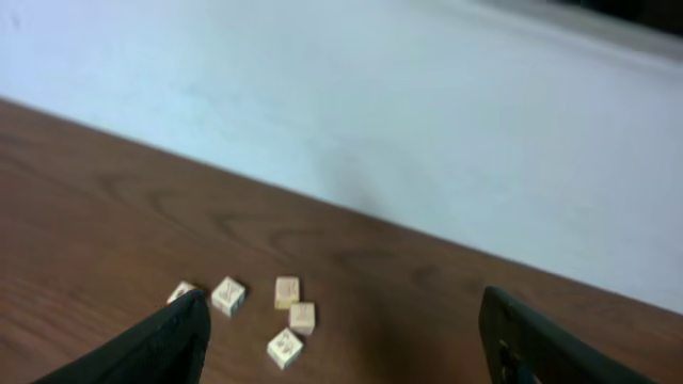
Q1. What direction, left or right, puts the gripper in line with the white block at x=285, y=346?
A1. left

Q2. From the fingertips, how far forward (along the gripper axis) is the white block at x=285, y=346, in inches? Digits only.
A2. 8.8

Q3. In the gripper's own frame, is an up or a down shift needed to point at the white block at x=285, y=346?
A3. down

